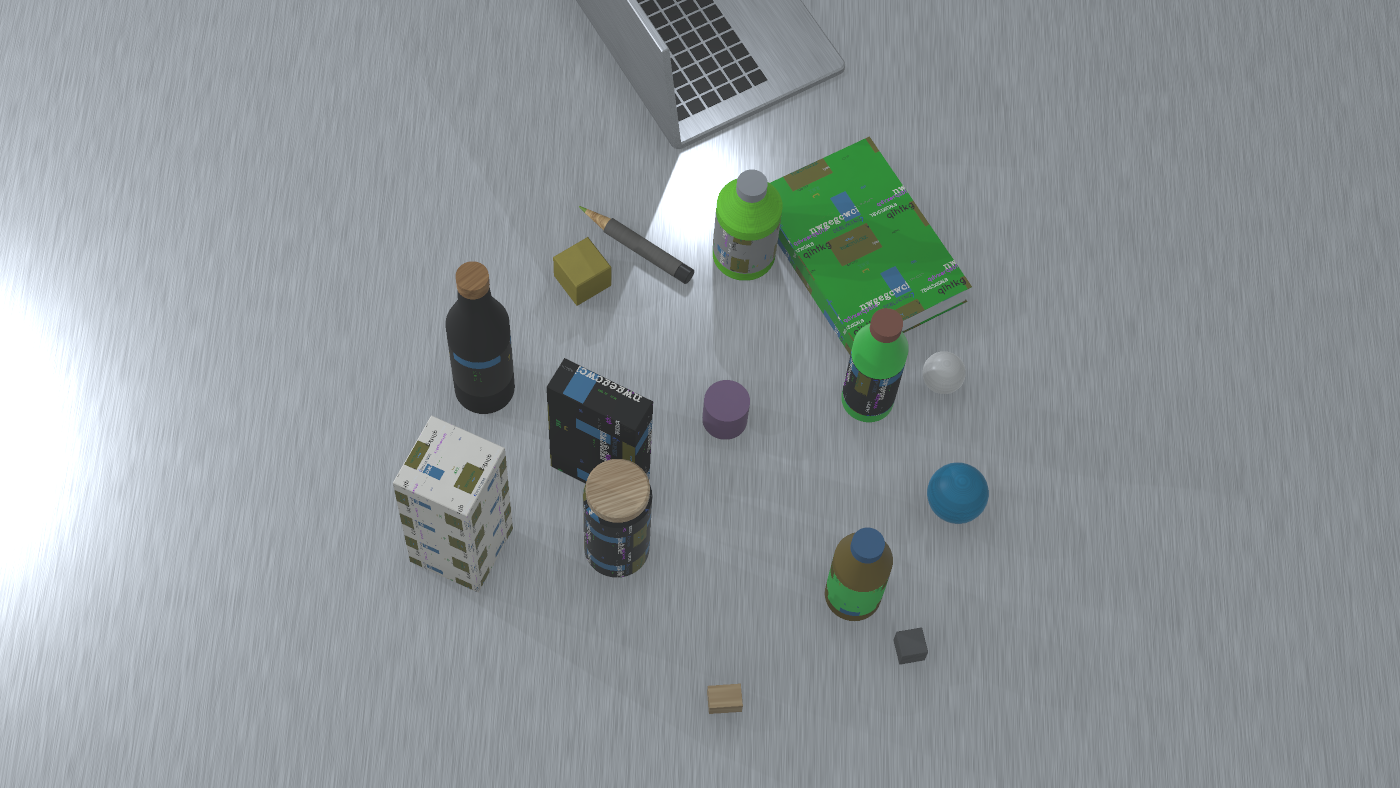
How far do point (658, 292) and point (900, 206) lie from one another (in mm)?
264

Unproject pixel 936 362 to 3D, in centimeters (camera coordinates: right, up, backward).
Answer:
(23.4, 3.1, -215.7)

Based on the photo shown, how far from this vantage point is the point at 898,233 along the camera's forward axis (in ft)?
7.305

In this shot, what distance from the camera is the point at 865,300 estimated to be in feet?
7.190

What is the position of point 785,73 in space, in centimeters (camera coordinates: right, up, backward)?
(9.1, 34.2, -233.0)

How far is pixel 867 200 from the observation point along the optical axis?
2242 millimetres

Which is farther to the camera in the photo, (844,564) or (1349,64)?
(1349,64)

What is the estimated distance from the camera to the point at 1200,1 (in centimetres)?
240.7

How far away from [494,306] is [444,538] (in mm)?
219

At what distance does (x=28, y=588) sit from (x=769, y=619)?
0.702 m

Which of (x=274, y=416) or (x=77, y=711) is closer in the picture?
(x=77, y=711)

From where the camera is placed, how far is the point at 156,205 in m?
2.243

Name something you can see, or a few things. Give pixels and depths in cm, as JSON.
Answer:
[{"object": "block", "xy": [910, 646], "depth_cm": 204.5}]

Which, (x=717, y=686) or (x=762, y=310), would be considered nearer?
(x=717, y=686)

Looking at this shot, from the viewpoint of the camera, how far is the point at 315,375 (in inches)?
85.34

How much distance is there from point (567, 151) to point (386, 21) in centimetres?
25.5

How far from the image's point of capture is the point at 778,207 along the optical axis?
215.3 centimetres

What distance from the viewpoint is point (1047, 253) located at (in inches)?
89.03
